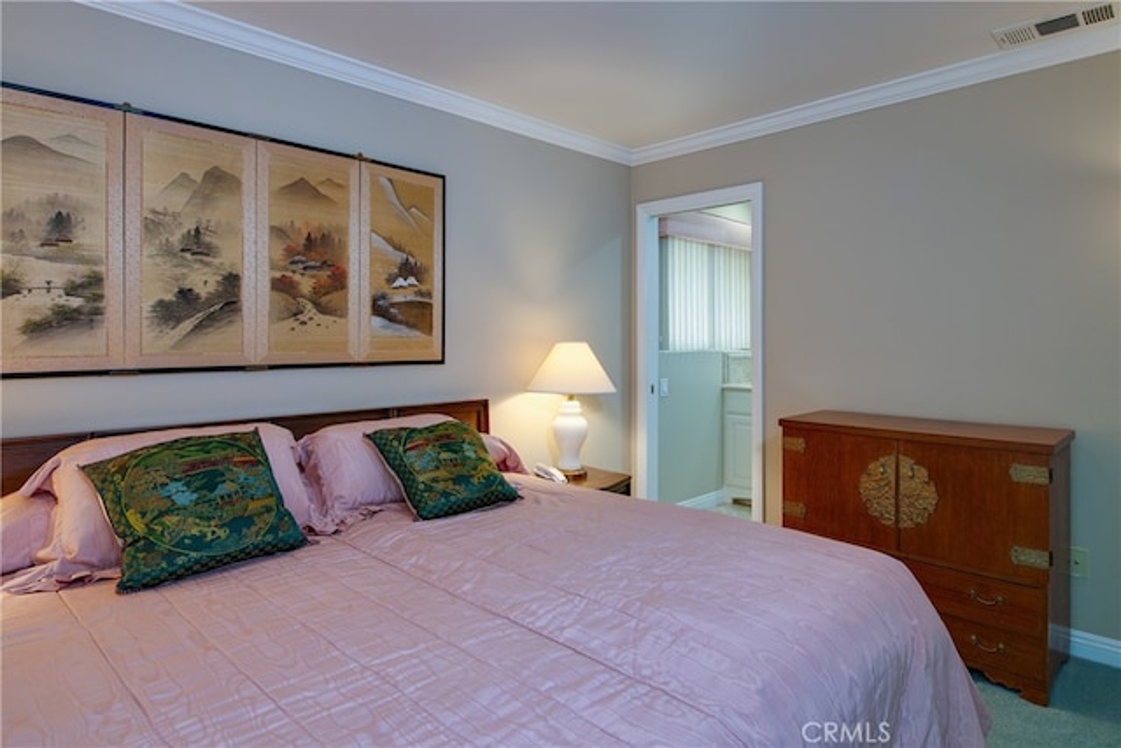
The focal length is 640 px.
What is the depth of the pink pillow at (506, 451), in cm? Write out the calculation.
Endpoints: (480, 433), (528, 472)
Real span ≈ 28.3 cm
Apparent span = √((528 − 480)² + (472 − 433)²) = 62 px
Distance from the camera = focal length × real span / apparent span = 640 × 28.3 / 62 = 292.1 cm
